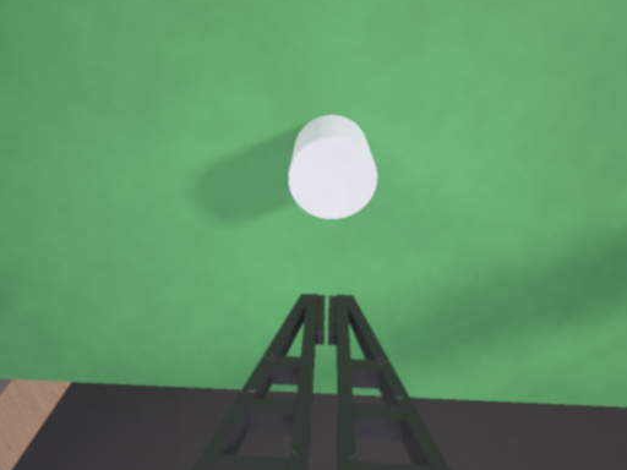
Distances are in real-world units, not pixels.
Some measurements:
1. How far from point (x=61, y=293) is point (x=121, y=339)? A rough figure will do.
about 62 mm
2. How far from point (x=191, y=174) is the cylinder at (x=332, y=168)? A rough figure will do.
about 100 mm
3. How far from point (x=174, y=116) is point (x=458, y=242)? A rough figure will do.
about 202 mm
